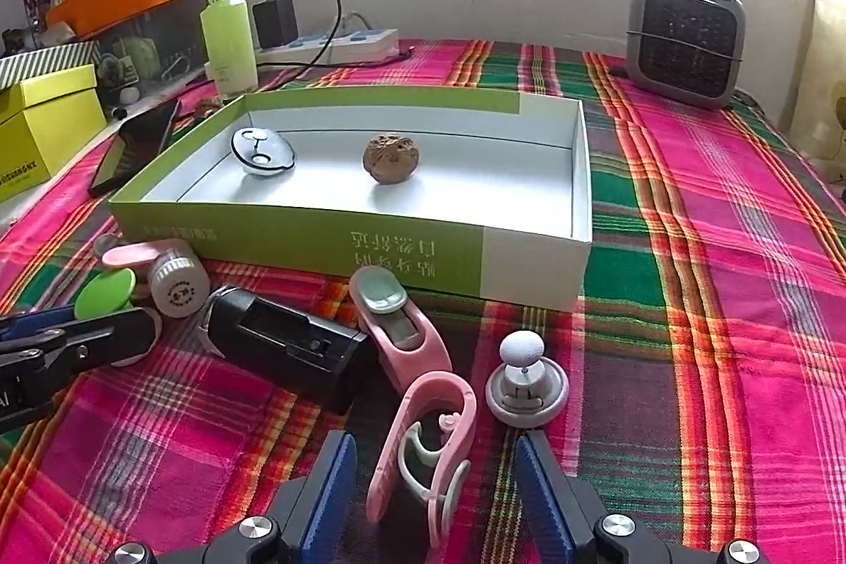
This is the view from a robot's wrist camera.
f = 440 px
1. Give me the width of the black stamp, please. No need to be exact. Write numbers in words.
three centimetres
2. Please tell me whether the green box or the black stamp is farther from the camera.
the green box
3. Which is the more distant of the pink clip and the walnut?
the walnut
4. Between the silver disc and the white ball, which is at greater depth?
the silver disc
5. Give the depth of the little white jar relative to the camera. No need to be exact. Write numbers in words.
sixteen centimetres
